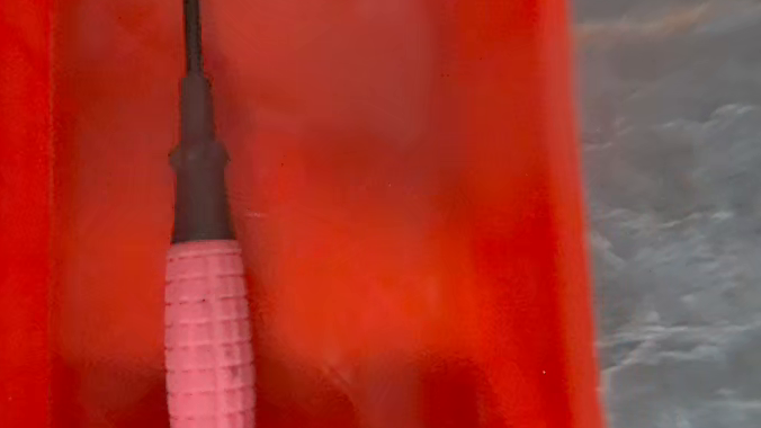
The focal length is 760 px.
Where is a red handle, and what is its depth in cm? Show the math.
Location: (208, 302)
Endpoints: (164, 364), (253, 361)
Size in pixels = √((253 − 164)² + (364 − 361)²) = 89 px
Physical size ≈ 2.1 cm
Distance from the camera = focal length × physical size / size in pixels = 760 × 2.1 / 89 = 17.9 cm
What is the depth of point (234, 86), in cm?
21.2
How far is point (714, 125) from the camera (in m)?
0.230
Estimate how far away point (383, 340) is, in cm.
20.8
